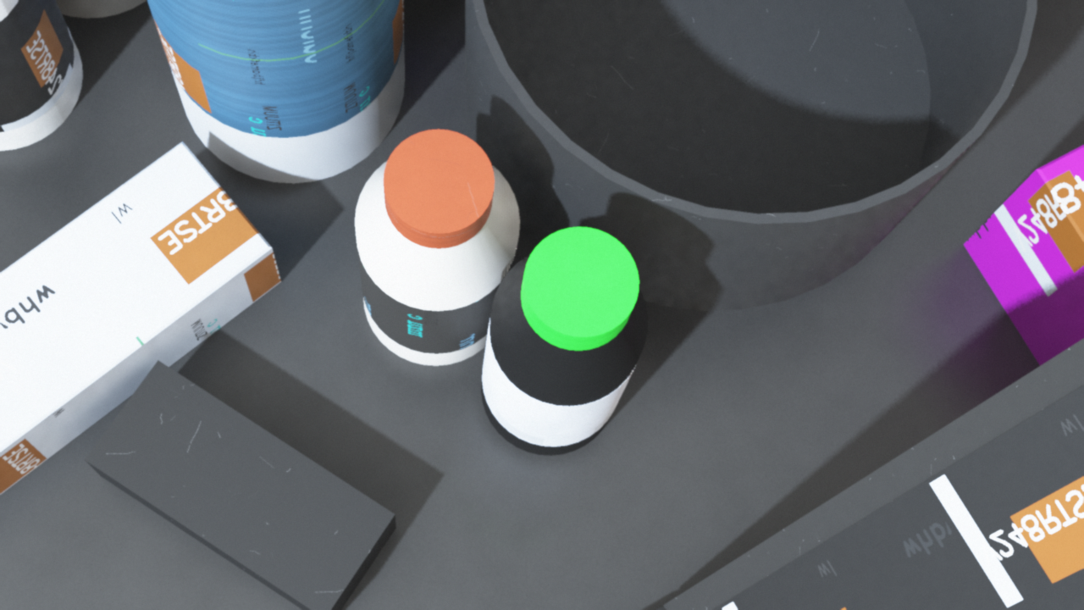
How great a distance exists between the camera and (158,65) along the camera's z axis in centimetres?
57.1

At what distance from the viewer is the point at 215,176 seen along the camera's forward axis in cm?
56.1

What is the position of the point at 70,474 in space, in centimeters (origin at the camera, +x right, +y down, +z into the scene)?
(-14.9, 5.3, 53.0)

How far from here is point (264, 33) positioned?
45.3 centimetres

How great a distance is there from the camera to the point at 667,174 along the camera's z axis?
0.57m

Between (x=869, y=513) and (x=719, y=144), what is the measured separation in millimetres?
170

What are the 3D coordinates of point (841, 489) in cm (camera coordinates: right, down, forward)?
(9.7, 6.0, 54.5)

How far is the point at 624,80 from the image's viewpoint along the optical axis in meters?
0.58

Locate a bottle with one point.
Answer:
[434,246]

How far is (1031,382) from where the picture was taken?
1.304 feet

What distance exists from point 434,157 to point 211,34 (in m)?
0.07

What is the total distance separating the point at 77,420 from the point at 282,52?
0.457ft

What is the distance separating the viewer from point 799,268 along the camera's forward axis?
52.1 centimetres

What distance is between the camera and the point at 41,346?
50.3 cm

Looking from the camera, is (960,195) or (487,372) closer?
(487,372)

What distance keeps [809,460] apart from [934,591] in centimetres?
11.4

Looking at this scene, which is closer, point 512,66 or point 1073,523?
point 1073,523

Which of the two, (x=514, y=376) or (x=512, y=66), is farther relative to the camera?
(x=512, y=66)
